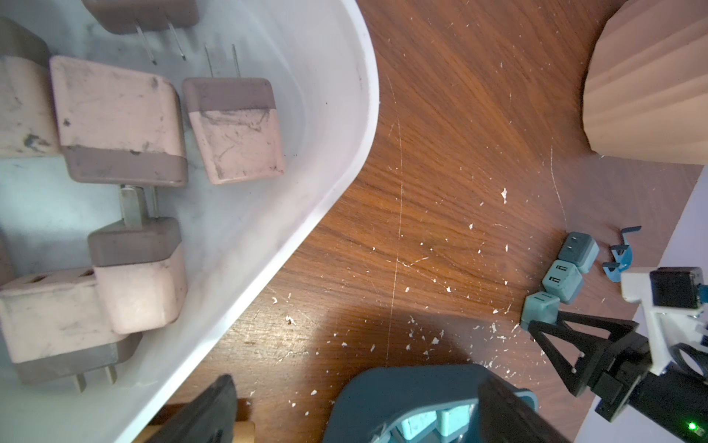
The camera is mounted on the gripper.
The off-center distance of the white plastic tray at <303, 42> from the gripper centerline is 2.7 centimeters to the left.
The gripper's remaining advance to be level with the white plastic tray at <303, 42> is 10.2 centimeters.
For the fingers to point right at the white plastic tray at <303, 42>, the wrist-cam view says move up.
